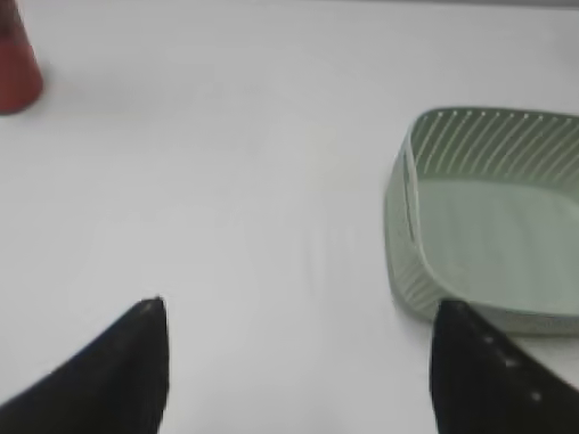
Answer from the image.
| how much farther the surface at (162,173) is than the surface at (184,430) | 0.095 m |
| the surface at (537,285) depth estimate | 0.482 m |
| the surface at (328,173) vs the surface at (250,328) nearer | the surface at (250,328) |
